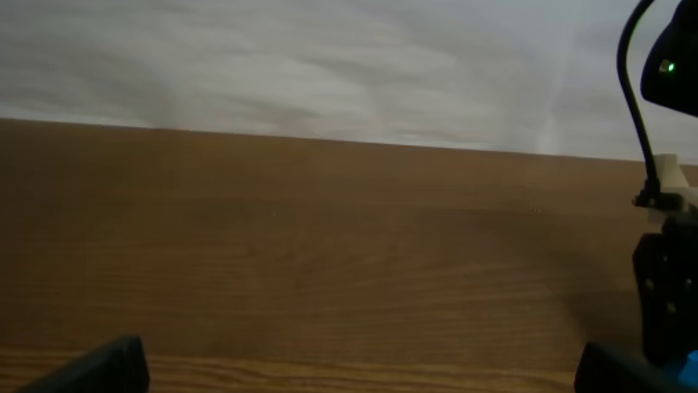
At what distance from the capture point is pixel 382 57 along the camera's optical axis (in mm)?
582

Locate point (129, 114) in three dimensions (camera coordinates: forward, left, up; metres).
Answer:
(0.625, 0.304, 0.114)

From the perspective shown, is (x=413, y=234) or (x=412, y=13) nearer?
(x=413, y=234)

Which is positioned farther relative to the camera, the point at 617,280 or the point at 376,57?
the point at 376,57

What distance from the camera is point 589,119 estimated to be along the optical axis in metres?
0.61

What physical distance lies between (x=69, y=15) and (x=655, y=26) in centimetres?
73.3

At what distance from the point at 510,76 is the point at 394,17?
0.565 feet

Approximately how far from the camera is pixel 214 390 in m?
0.28

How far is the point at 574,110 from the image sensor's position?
0.61 m

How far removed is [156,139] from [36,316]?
1.058ft

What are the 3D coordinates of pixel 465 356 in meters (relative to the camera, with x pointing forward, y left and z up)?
(0.314, -0.082, -0.113)

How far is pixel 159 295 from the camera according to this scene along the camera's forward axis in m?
0.35

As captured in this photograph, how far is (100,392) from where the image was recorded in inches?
3.30

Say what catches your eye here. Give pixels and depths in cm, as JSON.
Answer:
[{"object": "blue cube", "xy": [691, 364], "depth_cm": 29.4}, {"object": "pale wall", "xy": [270, 33], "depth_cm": 57.1}]

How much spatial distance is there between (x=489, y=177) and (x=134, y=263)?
0.41 metres

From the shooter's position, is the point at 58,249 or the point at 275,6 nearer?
the point at 58,249

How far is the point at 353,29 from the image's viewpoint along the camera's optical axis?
56.7cm

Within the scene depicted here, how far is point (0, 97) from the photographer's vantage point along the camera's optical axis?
0.61m
